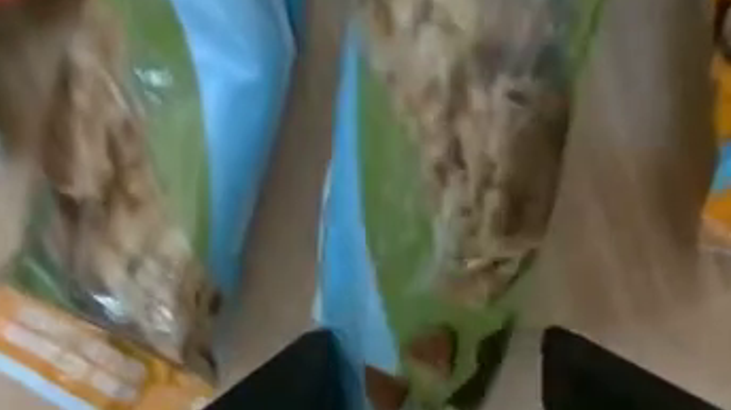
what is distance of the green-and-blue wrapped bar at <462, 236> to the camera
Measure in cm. Around 8.6 cm
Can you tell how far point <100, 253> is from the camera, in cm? Around 10.0 cm
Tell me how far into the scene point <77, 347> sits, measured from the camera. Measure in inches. Around 4.4 in
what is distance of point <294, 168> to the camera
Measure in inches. Around 4.2 in
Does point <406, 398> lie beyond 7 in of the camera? No
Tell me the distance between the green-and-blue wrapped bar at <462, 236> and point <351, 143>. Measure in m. Around 0.018 m
